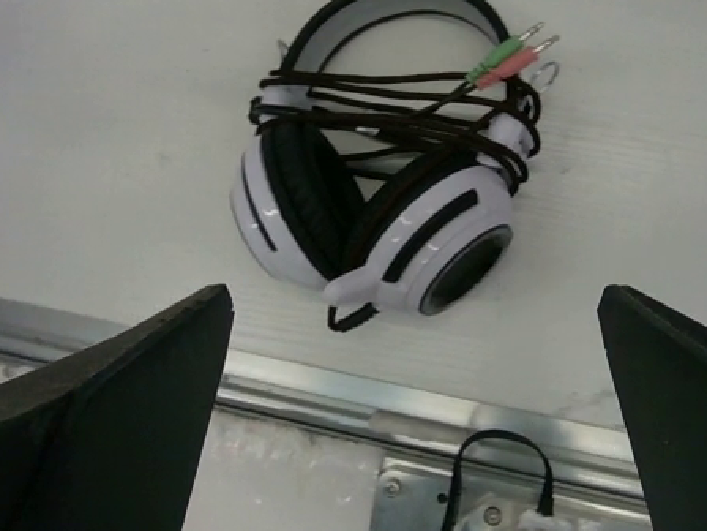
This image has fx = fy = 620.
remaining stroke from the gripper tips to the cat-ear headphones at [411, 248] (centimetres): 9.8
